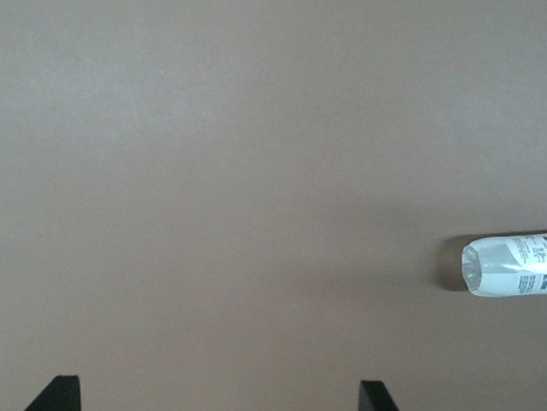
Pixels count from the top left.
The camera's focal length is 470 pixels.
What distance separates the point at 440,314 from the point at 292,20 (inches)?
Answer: 17.0 in
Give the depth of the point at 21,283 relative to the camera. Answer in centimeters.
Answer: 63.3 cm
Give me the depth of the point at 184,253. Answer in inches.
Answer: 24.9 in
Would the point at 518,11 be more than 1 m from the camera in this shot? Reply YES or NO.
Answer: NO
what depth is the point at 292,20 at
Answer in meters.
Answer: 0.597 m
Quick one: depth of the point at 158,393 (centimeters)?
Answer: 65.6 cm
